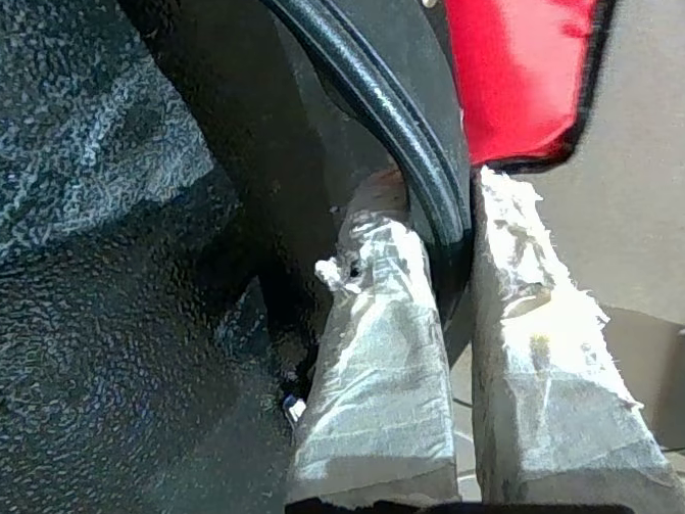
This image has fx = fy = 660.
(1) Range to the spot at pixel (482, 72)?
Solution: ~303 mm
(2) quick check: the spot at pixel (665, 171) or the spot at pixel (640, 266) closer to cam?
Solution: the spot at pixel (665, 171)
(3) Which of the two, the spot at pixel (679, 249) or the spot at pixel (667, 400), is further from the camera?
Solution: the spot at pixel (667, 400)
